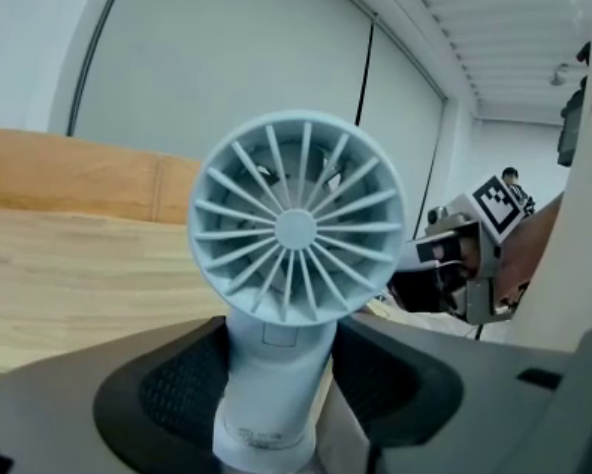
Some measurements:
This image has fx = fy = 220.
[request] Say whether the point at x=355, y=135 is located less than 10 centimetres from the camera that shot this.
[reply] yes
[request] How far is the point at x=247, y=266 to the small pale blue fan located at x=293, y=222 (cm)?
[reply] Roughly 2.3 centimetres in a straight line.
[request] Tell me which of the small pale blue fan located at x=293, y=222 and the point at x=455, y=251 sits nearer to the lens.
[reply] The small pale blue fan located at x=293, y=222 is nearer.
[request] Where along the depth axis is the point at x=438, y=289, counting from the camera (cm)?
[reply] 24.4 centimetres, roughly.
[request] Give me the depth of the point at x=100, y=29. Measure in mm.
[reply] The point at x=100, y=29 sits about 551 millimetres away.
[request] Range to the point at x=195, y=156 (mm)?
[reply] Close to 1061 millimetres.
